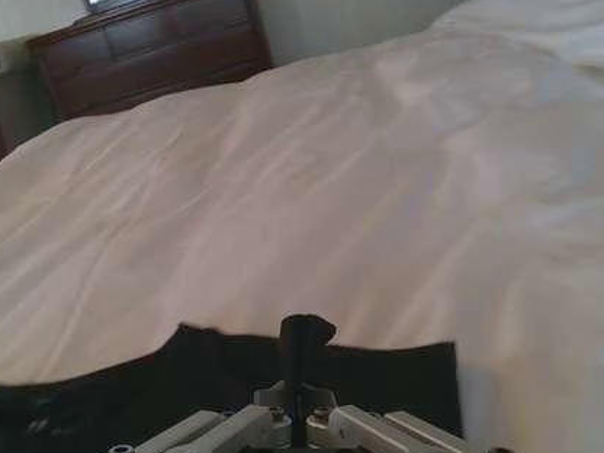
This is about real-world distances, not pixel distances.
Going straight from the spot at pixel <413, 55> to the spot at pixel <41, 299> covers eighty-one centimetres.
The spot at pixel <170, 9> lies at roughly two hundred seventy-eight centimetres from the camera.
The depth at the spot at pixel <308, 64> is one hundred thirty-nine centimetres.
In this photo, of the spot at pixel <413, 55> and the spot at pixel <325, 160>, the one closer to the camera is the spot at pixel <325, 160>.
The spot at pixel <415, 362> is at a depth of thirty-three centimetres.
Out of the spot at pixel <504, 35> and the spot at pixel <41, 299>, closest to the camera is the spot at pixel <41, 299>.
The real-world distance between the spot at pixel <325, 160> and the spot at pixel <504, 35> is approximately fifty-five centimetres.
